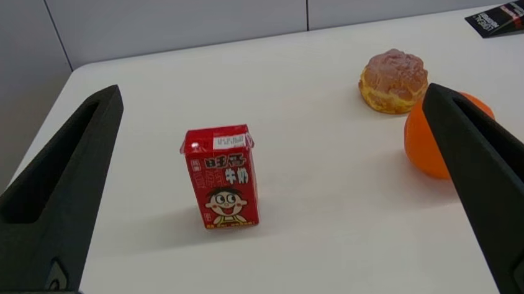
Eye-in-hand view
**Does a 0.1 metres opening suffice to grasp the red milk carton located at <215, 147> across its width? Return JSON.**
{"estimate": true}

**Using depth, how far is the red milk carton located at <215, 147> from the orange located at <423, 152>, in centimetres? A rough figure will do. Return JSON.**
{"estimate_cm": 18}

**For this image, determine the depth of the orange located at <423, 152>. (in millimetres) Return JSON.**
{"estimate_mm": 344}

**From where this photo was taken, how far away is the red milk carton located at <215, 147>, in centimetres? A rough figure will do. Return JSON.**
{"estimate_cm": 30}

